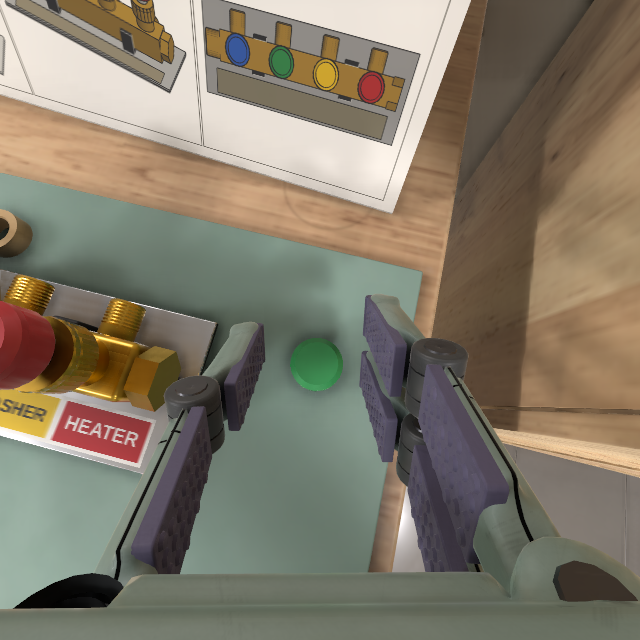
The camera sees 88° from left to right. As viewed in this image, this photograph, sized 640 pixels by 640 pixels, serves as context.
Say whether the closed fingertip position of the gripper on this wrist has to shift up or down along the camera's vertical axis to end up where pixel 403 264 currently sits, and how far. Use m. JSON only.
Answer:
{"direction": "up", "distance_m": 0.055}

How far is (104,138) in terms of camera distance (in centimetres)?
24.9

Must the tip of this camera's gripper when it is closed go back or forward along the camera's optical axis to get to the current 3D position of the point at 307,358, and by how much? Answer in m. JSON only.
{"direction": "forward", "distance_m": 0.056}

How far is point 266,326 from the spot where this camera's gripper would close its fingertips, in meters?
0.085

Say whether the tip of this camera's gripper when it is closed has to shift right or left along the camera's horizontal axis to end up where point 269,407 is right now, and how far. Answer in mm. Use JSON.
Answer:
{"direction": "left", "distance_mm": 27}

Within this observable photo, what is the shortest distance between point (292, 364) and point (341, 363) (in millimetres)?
28

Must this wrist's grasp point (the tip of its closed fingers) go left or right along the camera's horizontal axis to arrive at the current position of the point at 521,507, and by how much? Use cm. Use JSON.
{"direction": "right", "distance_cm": 3.3}

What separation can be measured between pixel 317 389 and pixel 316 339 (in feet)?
0.092

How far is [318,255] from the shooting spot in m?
0.220

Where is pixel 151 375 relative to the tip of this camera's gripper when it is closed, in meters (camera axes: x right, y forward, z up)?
(-0.079, 0.030, -0.010)

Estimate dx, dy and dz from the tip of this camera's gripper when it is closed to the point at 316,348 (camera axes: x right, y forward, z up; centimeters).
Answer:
(0.1, 5.8, 0.0)

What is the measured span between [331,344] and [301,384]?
28 millimetres

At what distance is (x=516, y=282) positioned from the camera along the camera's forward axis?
32.5 cm

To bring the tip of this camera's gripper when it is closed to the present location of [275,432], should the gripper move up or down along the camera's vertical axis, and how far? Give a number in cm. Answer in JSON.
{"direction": "down", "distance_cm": 4.9}

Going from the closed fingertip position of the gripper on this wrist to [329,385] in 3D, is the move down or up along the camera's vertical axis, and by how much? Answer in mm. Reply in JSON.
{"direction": "down", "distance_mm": 20}

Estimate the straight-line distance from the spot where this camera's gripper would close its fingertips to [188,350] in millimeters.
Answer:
103

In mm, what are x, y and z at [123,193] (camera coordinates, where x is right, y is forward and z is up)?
(-141, 238, 91)

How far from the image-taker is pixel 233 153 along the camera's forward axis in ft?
0.765

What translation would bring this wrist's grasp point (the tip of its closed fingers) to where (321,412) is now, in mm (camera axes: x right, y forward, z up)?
(3, 67, -39)

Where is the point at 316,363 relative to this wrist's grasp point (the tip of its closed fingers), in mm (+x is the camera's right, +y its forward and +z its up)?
(1, 56, -8)
